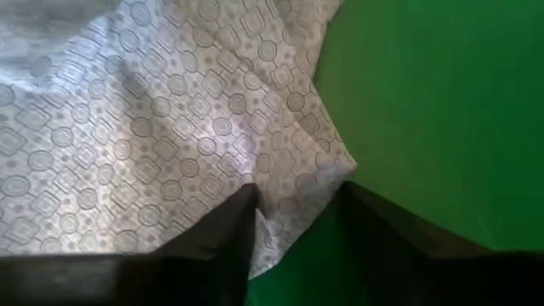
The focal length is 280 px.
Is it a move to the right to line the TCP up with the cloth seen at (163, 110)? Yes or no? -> no
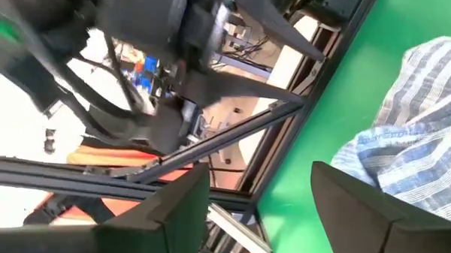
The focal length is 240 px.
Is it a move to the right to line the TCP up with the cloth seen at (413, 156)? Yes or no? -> yes
